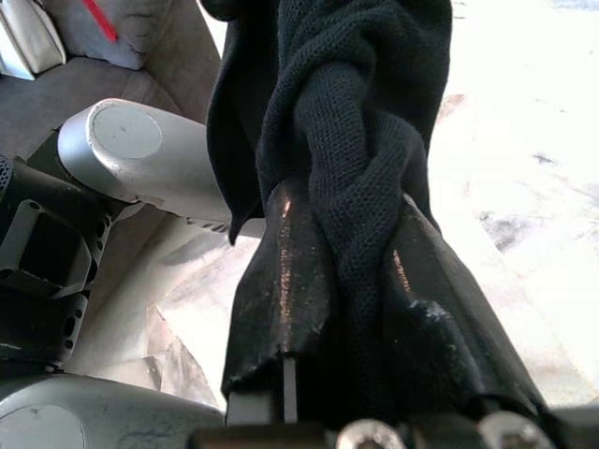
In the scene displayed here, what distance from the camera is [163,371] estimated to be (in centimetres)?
89.9

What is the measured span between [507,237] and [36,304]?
81.5 centimetres

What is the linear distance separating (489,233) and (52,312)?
2.612 ft

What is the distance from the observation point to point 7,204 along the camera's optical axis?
0.706 feet

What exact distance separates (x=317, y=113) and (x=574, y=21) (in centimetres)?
124.1

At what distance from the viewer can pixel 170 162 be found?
280 millimetres

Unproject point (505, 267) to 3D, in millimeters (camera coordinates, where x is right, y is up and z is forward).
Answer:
(417, -99, 758)

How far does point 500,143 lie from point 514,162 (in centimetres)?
6.1

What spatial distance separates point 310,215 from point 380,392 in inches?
1.27

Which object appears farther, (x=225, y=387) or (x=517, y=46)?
(x=517, y=46)

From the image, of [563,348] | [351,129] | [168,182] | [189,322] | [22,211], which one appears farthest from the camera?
[189,322]

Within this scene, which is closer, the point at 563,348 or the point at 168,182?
the point at 168,182

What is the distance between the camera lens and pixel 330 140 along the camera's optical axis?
2.69 inches

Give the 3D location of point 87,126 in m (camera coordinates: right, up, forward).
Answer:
(-0.147, 0.063, 0.259)

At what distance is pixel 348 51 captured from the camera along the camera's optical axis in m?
0.08

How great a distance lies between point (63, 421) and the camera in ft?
0.62

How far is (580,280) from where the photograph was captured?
706 mm

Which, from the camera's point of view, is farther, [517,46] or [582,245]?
[517,46]

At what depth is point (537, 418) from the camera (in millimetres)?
64

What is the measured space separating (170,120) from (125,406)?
0.20 m

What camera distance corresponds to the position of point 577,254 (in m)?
0.73

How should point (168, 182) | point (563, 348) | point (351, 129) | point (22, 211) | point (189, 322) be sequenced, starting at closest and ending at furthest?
point (351, 129), point (22, 211), point (168, 182), point (563, 348), point (189, 322)

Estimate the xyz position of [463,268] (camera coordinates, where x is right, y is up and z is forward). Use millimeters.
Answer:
(26, -8, 60)
